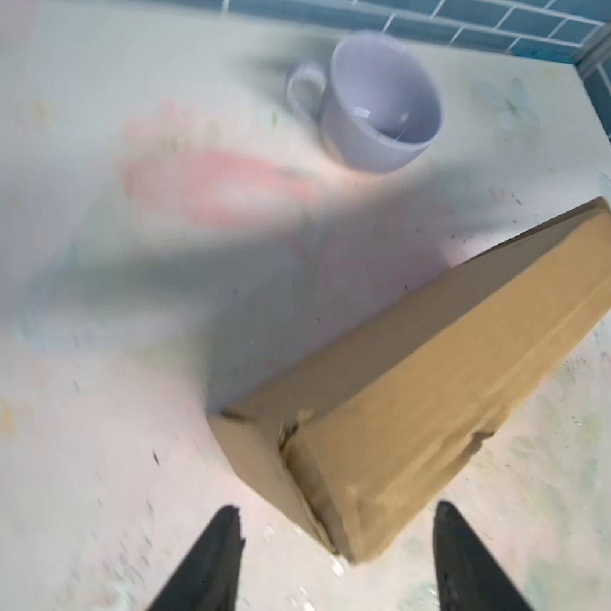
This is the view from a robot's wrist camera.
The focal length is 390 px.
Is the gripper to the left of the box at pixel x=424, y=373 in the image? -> yes
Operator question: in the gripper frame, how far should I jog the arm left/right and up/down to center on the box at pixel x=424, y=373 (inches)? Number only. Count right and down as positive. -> 1.6, 0.9
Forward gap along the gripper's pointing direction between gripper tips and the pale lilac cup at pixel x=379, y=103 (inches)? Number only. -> 15.1
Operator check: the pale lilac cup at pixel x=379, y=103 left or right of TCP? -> right
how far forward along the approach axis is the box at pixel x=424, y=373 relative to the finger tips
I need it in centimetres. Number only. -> 7.7
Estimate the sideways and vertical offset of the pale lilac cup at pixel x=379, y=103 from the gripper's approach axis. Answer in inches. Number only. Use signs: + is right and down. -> 1.8, -2.5
